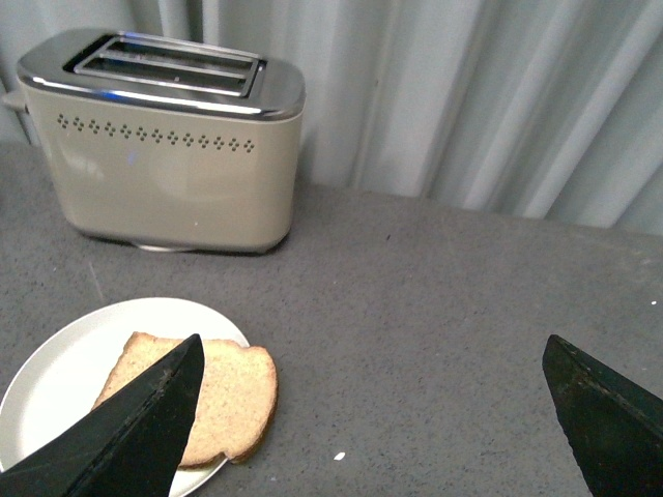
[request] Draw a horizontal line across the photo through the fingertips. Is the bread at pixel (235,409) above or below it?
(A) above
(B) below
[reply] B
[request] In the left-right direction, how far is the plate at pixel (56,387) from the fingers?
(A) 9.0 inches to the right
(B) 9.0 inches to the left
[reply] B
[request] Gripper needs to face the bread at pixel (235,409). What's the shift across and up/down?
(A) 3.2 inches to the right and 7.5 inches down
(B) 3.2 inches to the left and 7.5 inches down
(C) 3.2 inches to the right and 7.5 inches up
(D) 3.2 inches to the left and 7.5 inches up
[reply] B
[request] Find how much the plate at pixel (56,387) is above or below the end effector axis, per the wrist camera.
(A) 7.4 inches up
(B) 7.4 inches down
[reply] B
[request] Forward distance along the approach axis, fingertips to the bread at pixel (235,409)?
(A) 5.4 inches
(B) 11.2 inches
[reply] A
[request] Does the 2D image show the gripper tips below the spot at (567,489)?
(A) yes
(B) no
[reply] B
